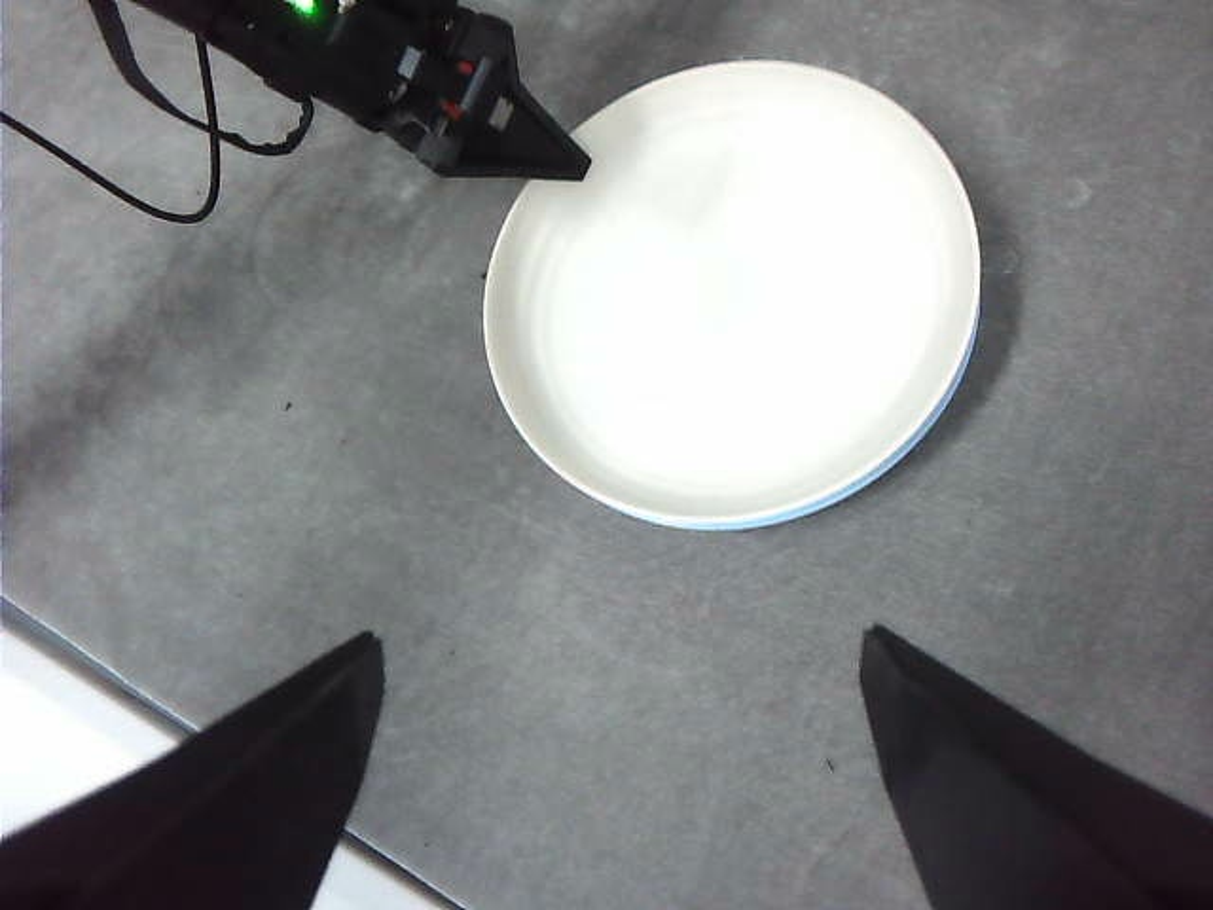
I need the width of the white plate.
Answer:
It measures about 21.0 cm.
